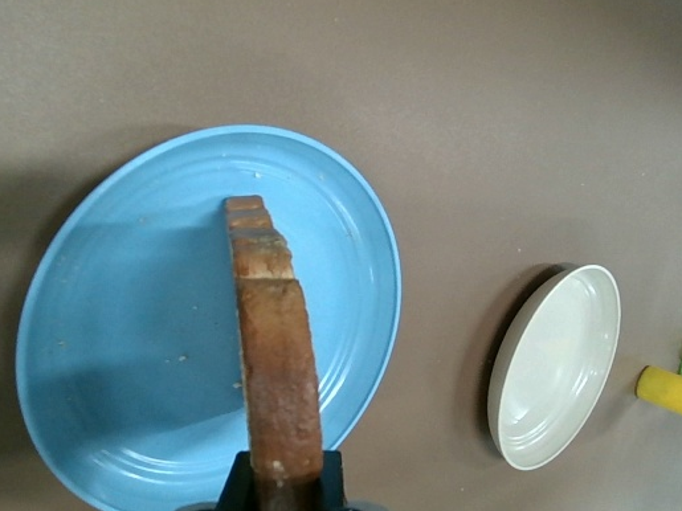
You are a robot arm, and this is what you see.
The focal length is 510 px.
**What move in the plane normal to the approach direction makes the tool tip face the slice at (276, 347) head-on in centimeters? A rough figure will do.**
left: 0, up: 5

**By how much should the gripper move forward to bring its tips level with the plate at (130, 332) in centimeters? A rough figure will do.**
7

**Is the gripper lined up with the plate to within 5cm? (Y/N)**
N

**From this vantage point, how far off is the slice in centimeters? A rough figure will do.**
13

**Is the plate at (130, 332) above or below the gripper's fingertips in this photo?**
above

